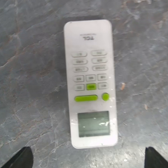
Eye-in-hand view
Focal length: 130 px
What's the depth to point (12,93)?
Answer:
roughly 16.5cm
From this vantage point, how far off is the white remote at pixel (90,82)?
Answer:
roughly 15.3cm
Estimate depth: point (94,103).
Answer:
roughly 15.3cm
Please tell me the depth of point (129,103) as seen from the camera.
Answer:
roughly 16.6cm
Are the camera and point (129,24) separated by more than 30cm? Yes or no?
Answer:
no
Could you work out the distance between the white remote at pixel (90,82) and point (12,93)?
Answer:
roughly 9.9cm
